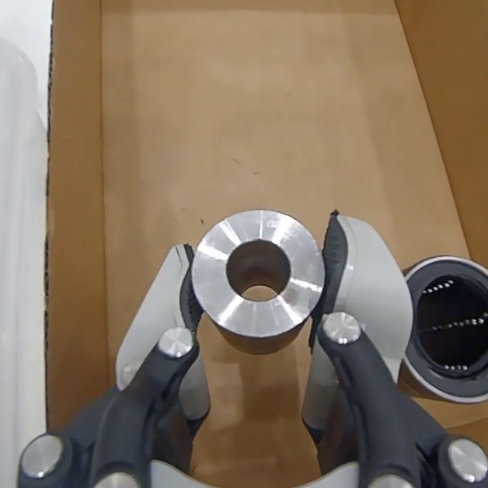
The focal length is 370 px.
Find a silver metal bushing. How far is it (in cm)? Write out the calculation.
Position in the image: (294, 277)
Edges: (213, 227), (304, 322)
Size in pixels = sqrt((304 - 213)^2 + (322 - 227)^2) = 132 px
Real size: about 3.8 cm
Distance = focal length * real size / size in pixels = 370 * 3.8 / 132 = 10.7 cm
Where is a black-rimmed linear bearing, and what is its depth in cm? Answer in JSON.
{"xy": [461, 327], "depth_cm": 14.0}
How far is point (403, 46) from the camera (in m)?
0.251
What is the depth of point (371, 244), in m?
0.108
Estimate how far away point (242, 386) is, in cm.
17.8
